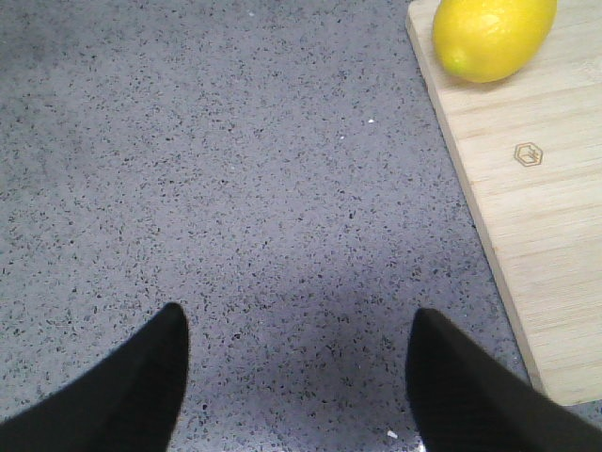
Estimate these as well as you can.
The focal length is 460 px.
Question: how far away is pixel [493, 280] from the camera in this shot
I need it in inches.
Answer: 11 in

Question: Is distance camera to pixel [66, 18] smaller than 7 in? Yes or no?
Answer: no

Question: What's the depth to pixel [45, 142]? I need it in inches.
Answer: 13 in

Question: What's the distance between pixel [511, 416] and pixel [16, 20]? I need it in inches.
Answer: 18 in

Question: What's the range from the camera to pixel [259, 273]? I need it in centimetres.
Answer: 29 cm

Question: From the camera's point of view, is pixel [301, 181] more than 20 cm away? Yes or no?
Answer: yes

